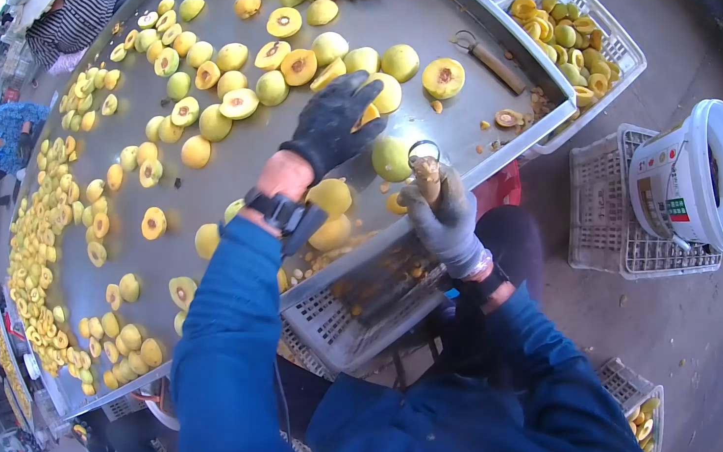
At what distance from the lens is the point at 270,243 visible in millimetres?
311

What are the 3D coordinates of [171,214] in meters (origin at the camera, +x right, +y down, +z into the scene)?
(-0.385, -0.018, 0.524)

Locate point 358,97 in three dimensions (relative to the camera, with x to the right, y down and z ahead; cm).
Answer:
(-0.3, -15.1, 33.4)

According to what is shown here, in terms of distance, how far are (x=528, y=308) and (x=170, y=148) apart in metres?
0.701

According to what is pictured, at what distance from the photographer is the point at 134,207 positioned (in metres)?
0.561

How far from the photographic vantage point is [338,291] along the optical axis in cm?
84.9

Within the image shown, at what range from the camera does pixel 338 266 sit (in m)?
0.403

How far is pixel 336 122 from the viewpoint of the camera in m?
0.321

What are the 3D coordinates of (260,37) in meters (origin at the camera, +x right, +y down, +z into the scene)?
(-0.203, -0.378, 0.499)

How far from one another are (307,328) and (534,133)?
552 mm

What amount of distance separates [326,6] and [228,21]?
0.266m

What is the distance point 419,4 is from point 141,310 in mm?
926

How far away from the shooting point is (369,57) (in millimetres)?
421

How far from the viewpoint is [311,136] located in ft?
1.054

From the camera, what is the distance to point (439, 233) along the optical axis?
0.316m

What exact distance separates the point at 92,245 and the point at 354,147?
2.367ft

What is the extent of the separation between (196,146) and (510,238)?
0.554 metres

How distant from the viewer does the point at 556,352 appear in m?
0.285
